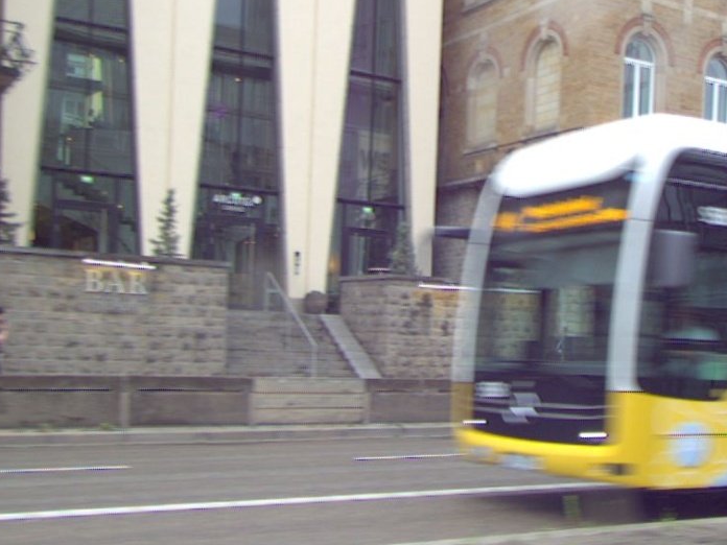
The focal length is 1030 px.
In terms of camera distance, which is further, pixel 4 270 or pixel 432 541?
pixel 4 270

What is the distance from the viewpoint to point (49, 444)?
14.7m

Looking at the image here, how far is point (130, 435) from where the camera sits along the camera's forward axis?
51.0 feet

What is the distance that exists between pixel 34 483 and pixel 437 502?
3.97m

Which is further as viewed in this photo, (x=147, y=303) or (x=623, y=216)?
(x=147, y=303)

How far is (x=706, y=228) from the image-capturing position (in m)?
8.63

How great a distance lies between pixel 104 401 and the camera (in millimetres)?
16010

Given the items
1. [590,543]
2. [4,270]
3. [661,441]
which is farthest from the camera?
[4,270]

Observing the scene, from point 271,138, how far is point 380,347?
23.1 feet

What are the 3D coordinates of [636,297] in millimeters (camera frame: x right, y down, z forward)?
(3114, 276, 11585)

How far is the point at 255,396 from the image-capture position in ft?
56.3

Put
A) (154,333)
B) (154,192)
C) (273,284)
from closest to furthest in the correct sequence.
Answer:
1. (154,333)
2. (154,192)
3. (273,284)

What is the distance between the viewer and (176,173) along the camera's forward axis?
25.9 metres

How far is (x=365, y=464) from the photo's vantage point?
40.4ft

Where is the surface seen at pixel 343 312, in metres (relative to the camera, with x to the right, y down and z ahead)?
(-0.49, 0.97, 25.24)

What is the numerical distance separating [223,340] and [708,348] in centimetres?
1488

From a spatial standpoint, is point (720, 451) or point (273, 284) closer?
point (720, 451)

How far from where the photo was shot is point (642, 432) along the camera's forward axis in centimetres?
882

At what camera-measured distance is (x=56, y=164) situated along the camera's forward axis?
24766 mm

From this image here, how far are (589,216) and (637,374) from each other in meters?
1.75

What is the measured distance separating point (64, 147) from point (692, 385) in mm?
19498

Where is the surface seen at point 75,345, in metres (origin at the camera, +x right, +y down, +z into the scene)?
(-5.54, 1.37, 20.18)

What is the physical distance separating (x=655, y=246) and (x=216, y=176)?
61.2 feet
